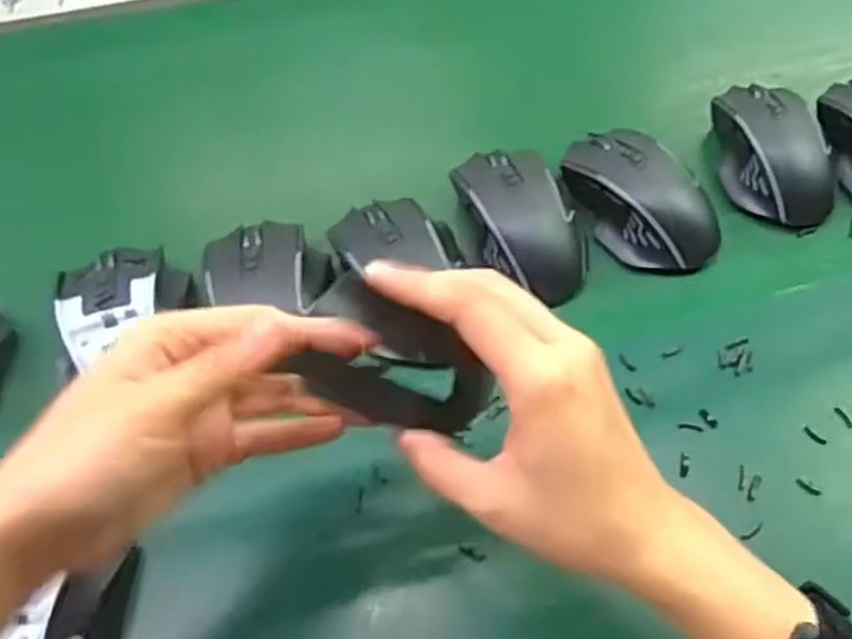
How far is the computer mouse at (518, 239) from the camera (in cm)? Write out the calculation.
Endpoints: (482, 154), (558, 307)
True span ≈ 10.5 cm
Apparent span = √((558 - 482)² + (307 - 154)²) = 171 px
Focal length ≈ 840 px
Distance = focal length × true span / apparent span = 840 × 10.5 / 171 = 51.6 cm
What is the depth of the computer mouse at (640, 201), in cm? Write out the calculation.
Endpoints: (602, 132), (686, 275)
True span ≈ 10.4 cm
Apparent span = √((686 - 602)² + (275 - 132)²) = 166 px
Distance = focal length × true span / apparent span = 840 × 10.4 / 166 = 52.6 cm
